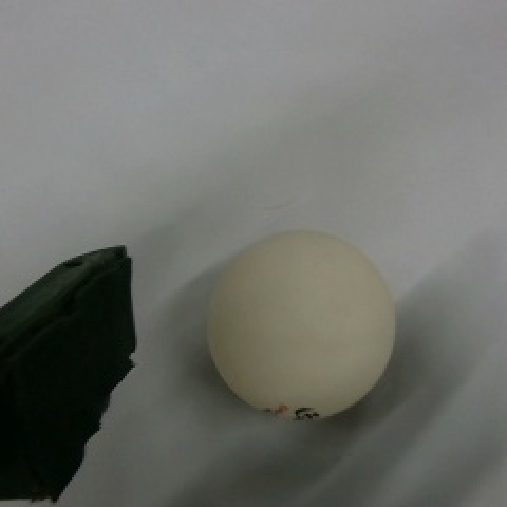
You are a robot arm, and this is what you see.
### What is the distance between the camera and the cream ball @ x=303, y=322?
Approx. 3.3 in.

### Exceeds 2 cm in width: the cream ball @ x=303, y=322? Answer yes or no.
Yes.

